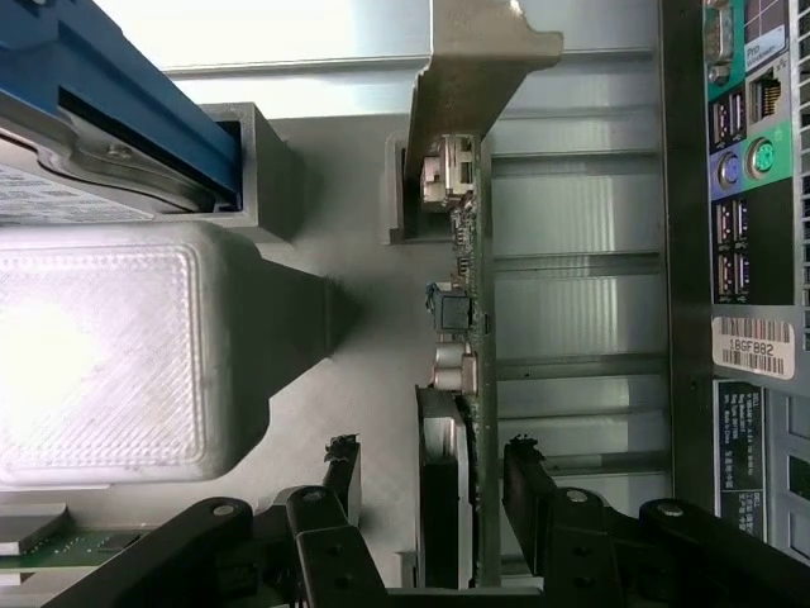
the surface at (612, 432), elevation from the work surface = 0.000 m
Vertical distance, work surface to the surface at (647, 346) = 0.000 m
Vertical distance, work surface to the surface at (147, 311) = 0.142 m
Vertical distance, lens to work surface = 0.193 m
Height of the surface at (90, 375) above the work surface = 0.141 m
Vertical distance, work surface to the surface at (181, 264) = 0.141 m
